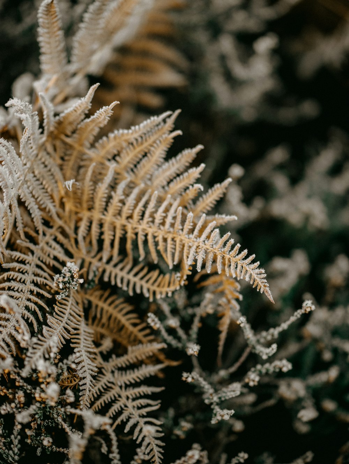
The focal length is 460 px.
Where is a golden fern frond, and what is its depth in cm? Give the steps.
Pixel: (171, 237)
Edges: (78, 209), (263, 269)
Span in the image = sqrt((263 - 78)^2 + (269 - 209)^2) = 194 px
Physical span: about 13.0 cm
Distance = focal length * physical span / span in the image = 460 * 13.0 / 194 = 30.8 cm
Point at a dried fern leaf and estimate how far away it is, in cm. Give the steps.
Pixel: (84, 361)
Edges: (82, 317), (86, 408)
Span in the image = sqrt((86 - 82)^2 + (408 - 317)^2) = 91 px
Physical span: about 5.8 cm
Distance = focal length * physical span / span in the image = 460 * 5.8 / 91 = 29.3 cm
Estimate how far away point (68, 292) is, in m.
0.31
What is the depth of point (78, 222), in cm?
33.7
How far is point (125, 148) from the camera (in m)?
0.33
